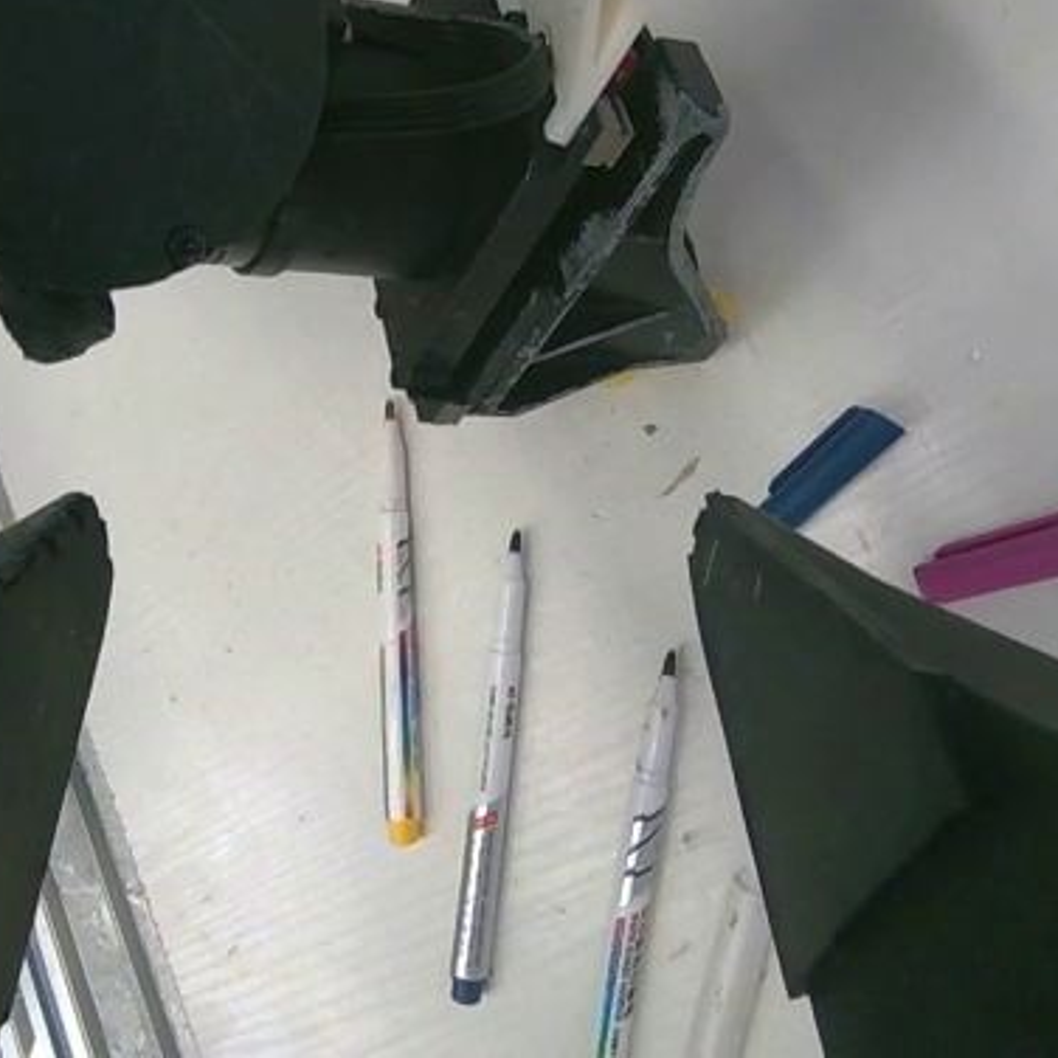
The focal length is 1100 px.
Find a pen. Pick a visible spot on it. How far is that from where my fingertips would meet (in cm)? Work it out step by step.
Where the fingertips would meet: at (401, 520), depth ≈ 14.9 cm
Pen: at (479, 882), depth ≈ 31.5 cm
Ahead = object depth − fingertip depth = 31.5 − 14.9 = 16.6 cm
Right of the fingertips ≈ 2.1 cm
Down from the fingertips ≈ 12.5 cm
Straight-line distance = √(ahead² + right² + down²) = √(16.6² + 2.1² + 12.5²) = 20.9 cm
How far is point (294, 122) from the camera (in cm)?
12.8
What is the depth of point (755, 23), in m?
0.319
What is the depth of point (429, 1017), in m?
0.322
